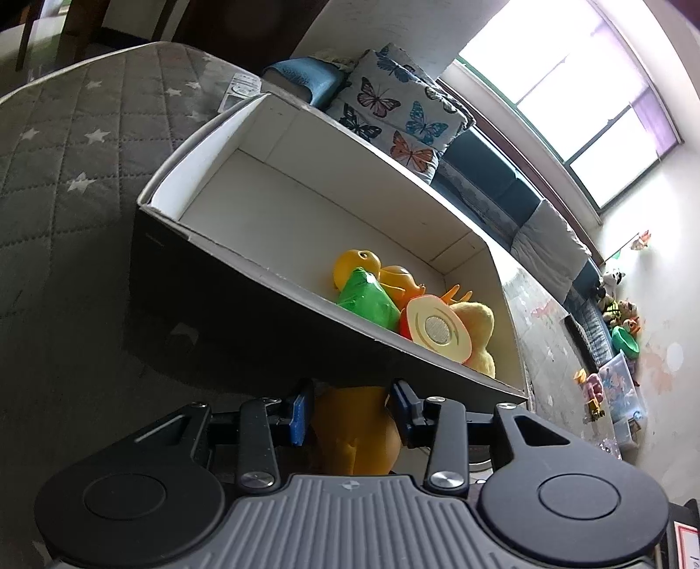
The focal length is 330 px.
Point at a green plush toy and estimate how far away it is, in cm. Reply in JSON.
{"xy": [363, 295], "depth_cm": 20.7}
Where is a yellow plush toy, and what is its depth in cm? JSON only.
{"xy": [477, 317], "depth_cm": 23.9}
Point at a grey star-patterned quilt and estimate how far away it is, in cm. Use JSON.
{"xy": [122, 109], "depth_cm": 22.1}
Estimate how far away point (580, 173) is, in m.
2.149
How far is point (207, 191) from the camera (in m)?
0.222
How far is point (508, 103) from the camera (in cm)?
194.0
